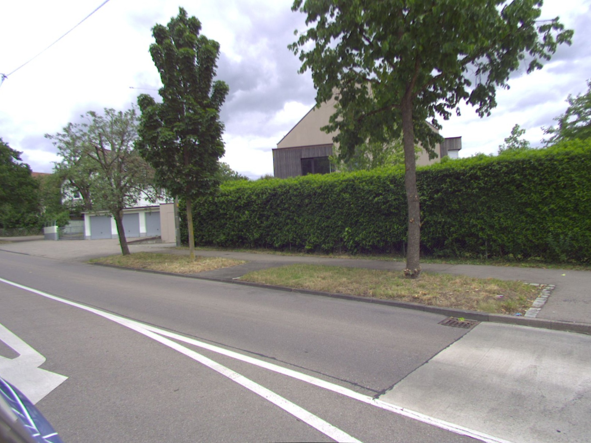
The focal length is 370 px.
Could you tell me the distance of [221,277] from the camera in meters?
10.2

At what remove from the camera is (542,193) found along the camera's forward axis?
908 centimetres

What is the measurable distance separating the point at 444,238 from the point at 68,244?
3056 cm

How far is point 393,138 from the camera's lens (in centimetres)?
891

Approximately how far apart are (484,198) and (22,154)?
41.5 m

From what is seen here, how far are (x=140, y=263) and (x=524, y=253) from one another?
12625 millimetres

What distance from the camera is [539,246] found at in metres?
9.50

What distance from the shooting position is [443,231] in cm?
1082

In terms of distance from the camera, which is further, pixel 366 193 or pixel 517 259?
pixel 366 193

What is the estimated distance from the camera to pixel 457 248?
35.1ft

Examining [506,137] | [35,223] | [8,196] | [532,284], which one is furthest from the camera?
[35,223]

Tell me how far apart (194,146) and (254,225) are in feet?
17.1

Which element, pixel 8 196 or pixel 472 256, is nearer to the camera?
pixel 472 256

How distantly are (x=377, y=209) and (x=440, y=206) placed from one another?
7.17 ft

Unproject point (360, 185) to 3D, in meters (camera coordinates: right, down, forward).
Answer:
(2.26, -1.23, 12.70)

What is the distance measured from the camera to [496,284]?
7101 millimetres

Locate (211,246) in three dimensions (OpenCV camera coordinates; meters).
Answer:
(-4.19, 1.23, 18.72)

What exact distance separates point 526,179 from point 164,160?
11158 millimetres

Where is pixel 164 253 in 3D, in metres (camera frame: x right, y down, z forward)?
(-6.32, 1.51, 18.13)

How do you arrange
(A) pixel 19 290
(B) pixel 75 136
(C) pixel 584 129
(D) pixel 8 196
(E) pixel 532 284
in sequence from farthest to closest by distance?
(D) pixel 8 196 → (C) pixel 584 129 → (B) pixel 75 136 → (A) pixel 19 290 → (E) pixel 532 284

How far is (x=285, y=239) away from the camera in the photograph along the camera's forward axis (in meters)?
15.1

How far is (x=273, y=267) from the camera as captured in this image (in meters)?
11.3

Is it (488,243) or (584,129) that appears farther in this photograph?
(584,129)
